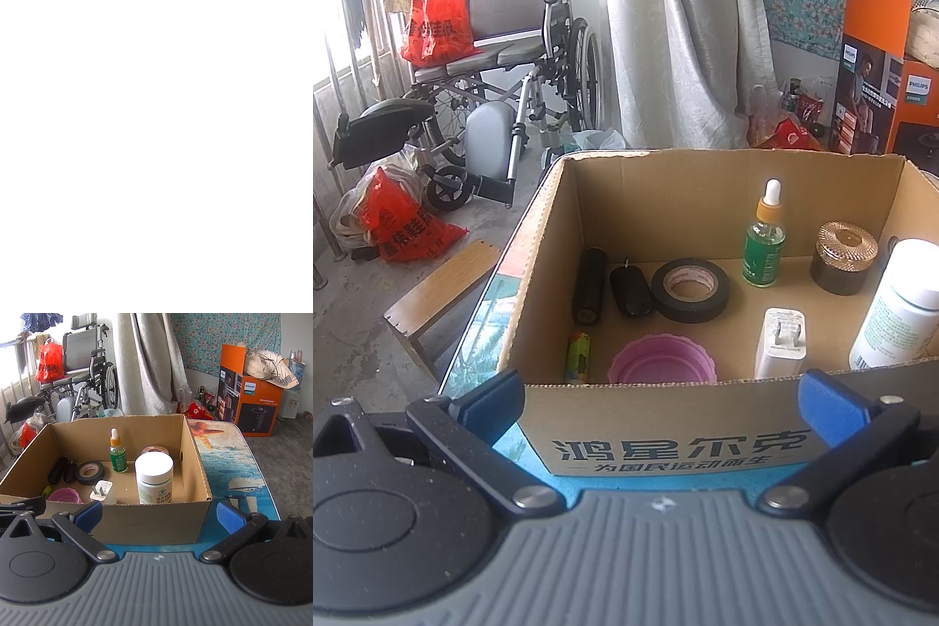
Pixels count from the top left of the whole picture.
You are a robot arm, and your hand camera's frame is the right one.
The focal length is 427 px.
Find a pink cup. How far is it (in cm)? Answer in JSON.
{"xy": [662, 369], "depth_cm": 30.6}
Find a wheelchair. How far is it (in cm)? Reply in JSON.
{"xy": [510, 55], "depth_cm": 108.2}
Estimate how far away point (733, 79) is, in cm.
130.5
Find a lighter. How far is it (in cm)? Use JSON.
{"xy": [578, 356], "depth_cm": 31.1}
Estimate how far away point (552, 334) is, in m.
0.275
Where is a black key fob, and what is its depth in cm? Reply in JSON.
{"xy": [630, 289], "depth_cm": 36.4}
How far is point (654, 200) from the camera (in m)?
0.364
